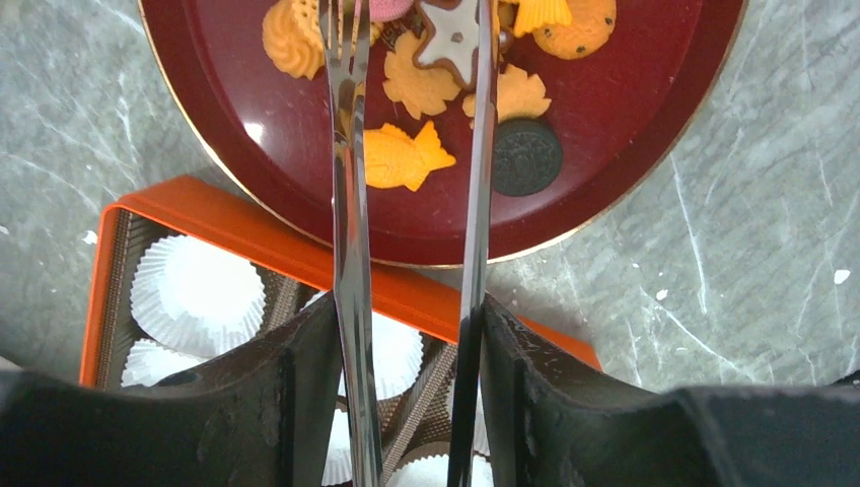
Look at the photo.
In the frame, which way do you look from the dark round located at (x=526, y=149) to find the white star: down or up?
1. up 2. down
1
In the picture, does the dark round sit to the left or to the right of the jaws of the gripper?
1. left 2. right
2
For the dark red plate located at (x=628, y=91), the stationary target, which direction must the orange box located at (x=198, y=210) be moved horizontally in the image?
1. left 2. right
2
